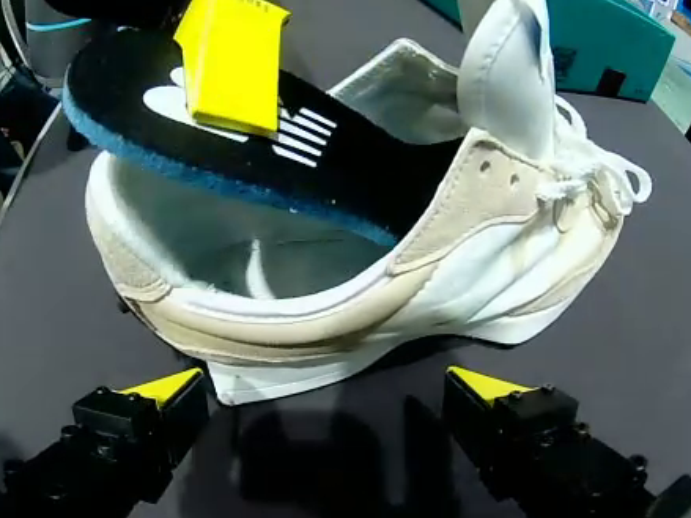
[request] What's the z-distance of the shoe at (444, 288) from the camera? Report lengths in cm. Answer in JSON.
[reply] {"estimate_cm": 9.9}
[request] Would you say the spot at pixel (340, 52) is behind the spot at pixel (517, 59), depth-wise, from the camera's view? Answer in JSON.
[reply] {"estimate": true}
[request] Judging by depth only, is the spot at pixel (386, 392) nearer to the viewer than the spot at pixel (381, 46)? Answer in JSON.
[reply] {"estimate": true}
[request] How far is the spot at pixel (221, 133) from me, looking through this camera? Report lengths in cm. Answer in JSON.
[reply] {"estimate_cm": 6.1}
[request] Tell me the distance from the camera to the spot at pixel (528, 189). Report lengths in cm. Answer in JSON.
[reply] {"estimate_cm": 9.4}
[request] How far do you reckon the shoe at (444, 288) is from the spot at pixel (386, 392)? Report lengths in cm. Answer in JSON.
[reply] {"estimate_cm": 8.1}
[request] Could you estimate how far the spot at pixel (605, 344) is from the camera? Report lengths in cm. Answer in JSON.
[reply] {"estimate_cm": 16.1}
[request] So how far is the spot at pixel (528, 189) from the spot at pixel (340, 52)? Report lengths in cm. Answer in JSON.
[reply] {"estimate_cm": 32.2}
